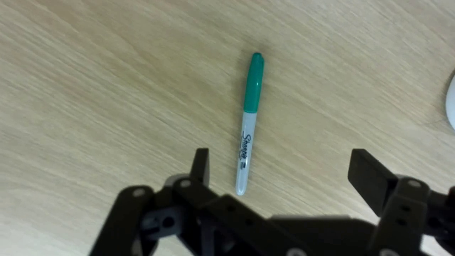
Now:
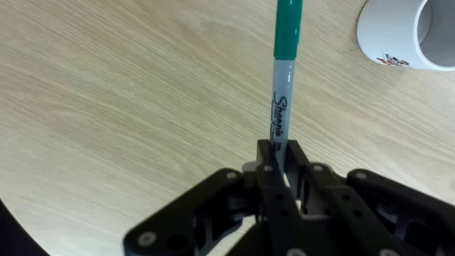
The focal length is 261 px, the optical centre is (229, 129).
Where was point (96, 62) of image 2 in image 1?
[72, 127]
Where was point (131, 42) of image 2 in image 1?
[125, 102]
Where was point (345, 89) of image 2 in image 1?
[419, 171]
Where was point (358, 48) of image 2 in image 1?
[444, 120]
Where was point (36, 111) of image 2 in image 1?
out of view
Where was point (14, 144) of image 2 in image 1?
out of view
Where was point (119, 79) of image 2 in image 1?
[105, 151]
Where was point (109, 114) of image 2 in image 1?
[89, 196]
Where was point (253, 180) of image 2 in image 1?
on the gripper
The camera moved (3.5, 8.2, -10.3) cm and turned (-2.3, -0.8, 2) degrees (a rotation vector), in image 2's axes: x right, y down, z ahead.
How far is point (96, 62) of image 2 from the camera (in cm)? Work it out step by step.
Match in image 1: (72, 127)
Lens distortion: small
Without the rotation = (72, 127) rotated by (2.3, 0.8, -2) degrees = (77, 122)
Shift in y = 122 - 62 = 60 px
Pixels from centre = 122 - 129 = -7 px
Depth = (focal length × move down - pixels from centre × move ahead) / shift = (261 × 8.2 - (-7) × (-10.3)) / 60 = (2140.2 - 72.1) / 60 = 2068.1 / 60 = 34.5 cm
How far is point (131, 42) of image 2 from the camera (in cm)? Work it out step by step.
Match in image 1: (125, 102)
Lens distortion: small
Without the rotation = (125, 102) rotated by (2.3, 0.8, -2) degrees = (128, 95)
Shift in y = 95 - 42 = 53 px
Pixels from centre = 95 - 129 = -34 px
Depth = (focal length × move down - pixels from centre × move ahead) / shift = (261 × 8.2 - (-34) × (-10.3)) / 53 = (2140.2 - 350.2) / 53 = 1790 / 53 = 33.8 cm
